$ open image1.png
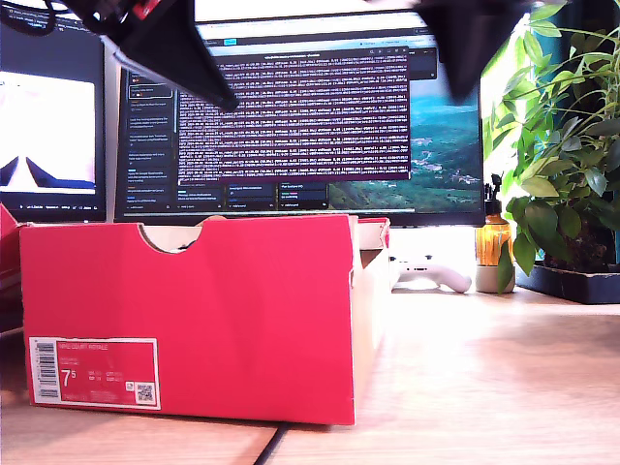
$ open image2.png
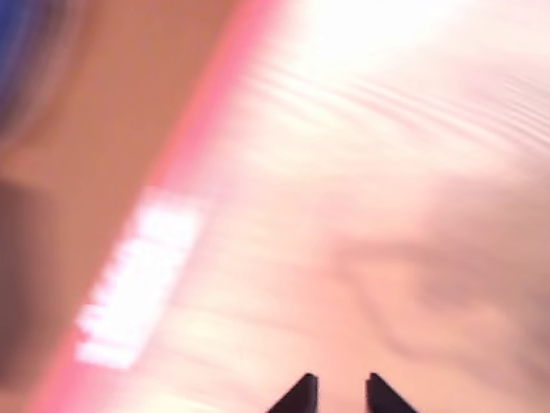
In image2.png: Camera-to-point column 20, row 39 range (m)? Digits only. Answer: 0.322
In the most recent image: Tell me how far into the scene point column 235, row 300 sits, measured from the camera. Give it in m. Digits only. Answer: 0.338
